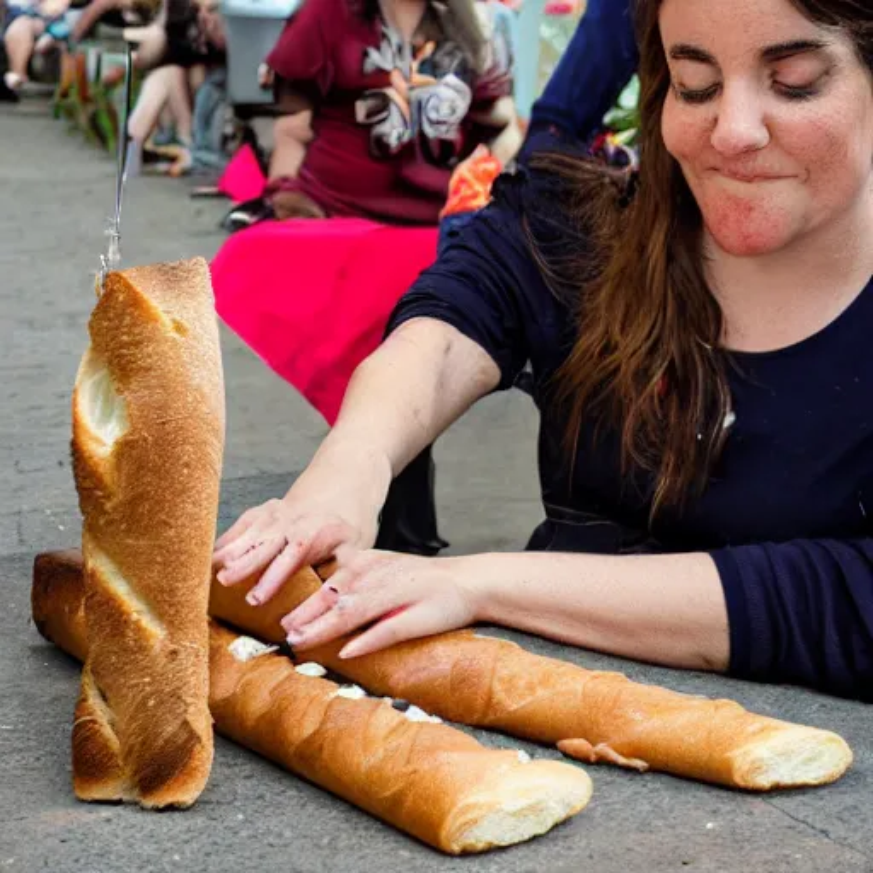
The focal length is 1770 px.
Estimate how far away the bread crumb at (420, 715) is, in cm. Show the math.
Edges: (403, 708), (441, 724)
Actual size ≈ 4.6 cm
Apparent size = √((441 - 403)² + (724 - 708)²) = 41 px
Distance = focal length × actual size / apparent size = 1770 × 4.6 / 41 = 198.6 cm
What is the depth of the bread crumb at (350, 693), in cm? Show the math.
Edges: (336, 689), (366, 695)
Actual size ≈ 3.5 cm
Apparent size = √((366 - 336)² + (695 - 689)²) = 31 px
Distance = focal length × actual size / apparent size = 1770 × 3.5 / 31 = 199.8 cm
